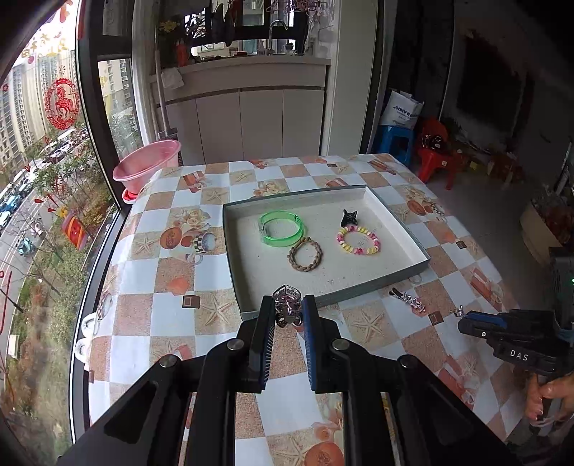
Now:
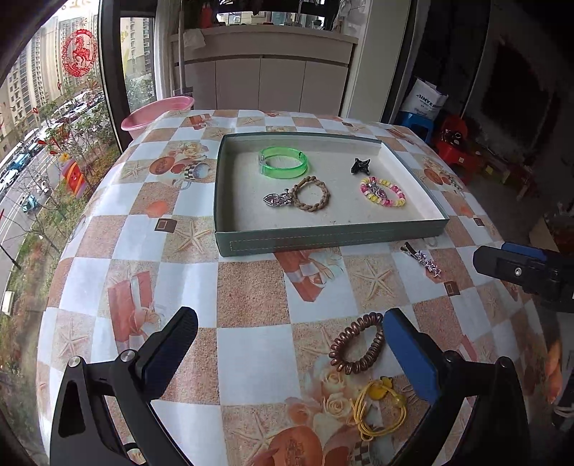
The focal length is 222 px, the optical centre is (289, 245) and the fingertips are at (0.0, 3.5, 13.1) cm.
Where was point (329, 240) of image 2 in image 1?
[329, 301]
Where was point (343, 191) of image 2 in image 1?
[334, 246]
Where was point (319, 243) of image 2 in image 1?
[321, 304]
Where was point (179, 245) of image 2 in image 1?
[207, 319]
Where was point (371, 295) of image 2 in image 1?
[367, 338]
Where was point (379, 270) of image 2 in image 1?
[372, 316]
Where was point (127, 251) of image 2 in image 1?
[162, 328]
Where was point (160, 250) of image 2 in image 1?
[192, 325]
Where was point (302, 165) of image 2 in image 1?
[299, 231]
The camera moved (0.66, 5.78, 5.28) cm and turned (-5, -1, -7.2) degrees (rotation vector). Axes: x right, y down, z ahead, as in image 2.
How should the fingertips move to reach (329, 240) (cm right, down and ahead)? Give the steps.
Match in image 1: (329, 301)
Lens distortion: small
Corrected for the turn = (329, 301) rotated by (5, 1, 7.2) degrees = (326, 286)
Parallax in y = 286 - 240 = 46 px
Pixels from centre = 286 - 245 = 41 px
Depth = (focal length * move down - pixels from centre * move ahead) / parallax = (222 * 5.78 - 41 * 5.28) / 46 = (1283.16 - 216.48) / 46 = 1066.68 / 46 = 23.2 cm
Right of the camera = (x - centre x) * depth / focal length = (329 - 289) * 23.2 / 222 = 4.2 cm
Down from the camera = (y - centre y) * depth / focal length = (240 - 245) * 23.2 / 222 = -0.5 cm
Offset = (right, down, depth) - fingertips = (4.2, -0.5, 23.2) - (0.0, 3.5, 13.1) = (4.2, -4.0, 10.1) cm
Would the fingertips close on that exact spot? no
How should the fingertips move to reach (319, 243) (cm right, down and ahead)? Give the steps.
Match in image 1: (321, 304)
Lens distortion: small
Corrected for the turn = (321, 304) rotated by (5, 1, 7.2) degrees = (318, 288)
Parallax in y = 288 - 243 = 45 px
Pixels from centre = 288 - 245 = 43 px
Depth = (focal length * move down - pixels from centre * move ahead) / parallax = (222 * 5.78 - 43 * 5.28) / 45 = (1283.16 - 227.04) / 45 = 1056.12 / 45 = 23.5 cm
Right of the camera = (x - centre x) * depth / focal length = (319 - 289) * 23.5 / 222 = 3.2 cm
Down from the camera = (y - centre y) * depth / focal length = (243 - 245) * 23.5 / 222 = -0.2 cm
Offset = (right, down, depth) - fingertips = (3.2, -0.2, 23.5) - (0.0, 3.5, 13.1) = (3.2, -3.7, 10.4) cm
Would the fingertips close on that exact spot? no
